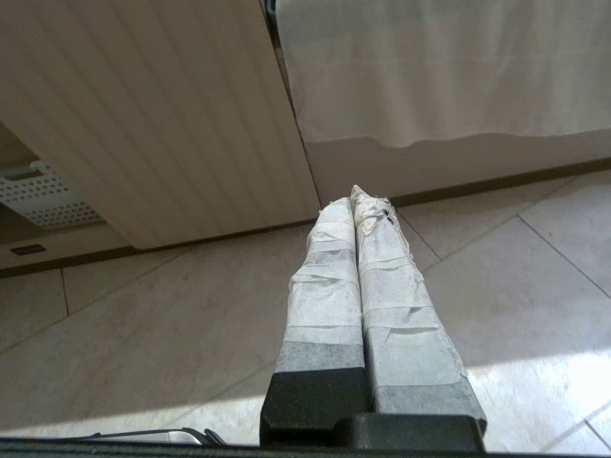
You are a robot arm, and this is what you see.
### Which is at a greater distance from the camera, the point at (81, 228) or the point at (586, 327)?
point at (81, 228)

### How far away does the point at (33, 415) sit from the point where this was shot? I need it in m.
0.763

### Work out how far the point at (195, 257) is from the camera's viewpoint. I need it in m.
0.889

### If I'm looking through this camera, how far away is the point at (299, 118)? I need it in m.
0.623

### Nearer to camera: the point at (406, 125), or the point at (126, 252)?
point at (406, 125)

